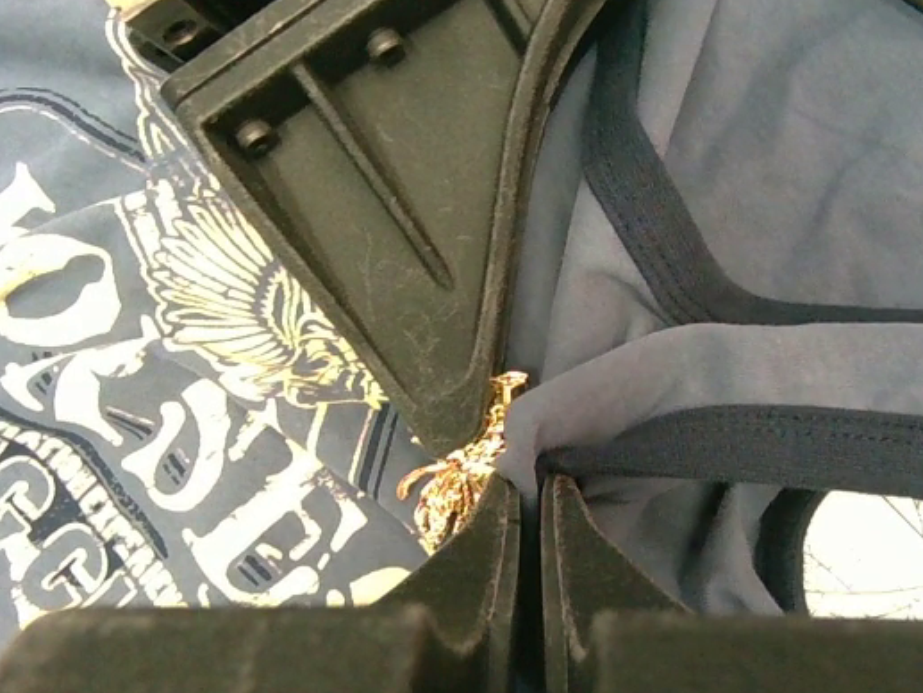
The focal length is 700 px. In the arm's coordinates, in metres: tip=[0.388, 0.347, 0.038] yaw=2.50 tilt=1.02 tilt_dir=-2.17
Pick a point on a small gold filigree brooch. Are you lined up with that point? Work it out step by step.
Small gold filigree brooch: pixel (445, 488)
Going straight down, the gripper lands at: (540, 487)
Offset right in the image ~ -0.019 m
Offset up in the image ~ -0.001 m
Image right, in the arm's axes = (cos(yaw), sin(yaw)) = (cos(2.50), sin(2.50)) = (-0.801, 0.598)
Image up, in the arm's axes = (-sin(yaw), cos(yaw)) = (-0.598, -0.801)
Move = offset right * image right + offset up * image up = -0.019 * (-0.801, 0.598) + (-0.001) * (-0.598, -0.801) = (0.016, -0.011) m
Target = tip + move = (0.388, 0.347) + (0.016, -0.011) = (0.404, 0.336) m
Length of the move = sqrt(0.016**2 + (-0.011)**2) = 0.019 m
Lined up (within 0.02 m)? 0.019 < 0.02, so yes
